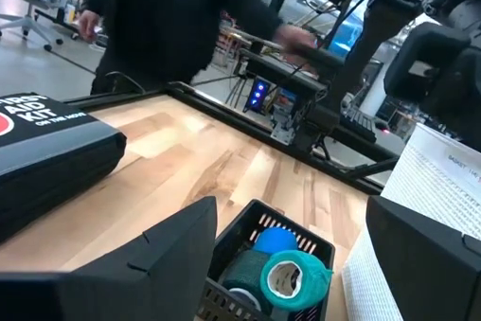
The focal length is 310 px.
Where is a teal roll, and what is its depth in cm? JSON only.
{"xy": [296, 275], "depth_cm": 26.1}
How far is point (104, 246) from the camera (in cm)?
28.6
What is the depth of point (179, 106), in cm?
72.5
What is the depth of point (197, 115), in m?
0.72
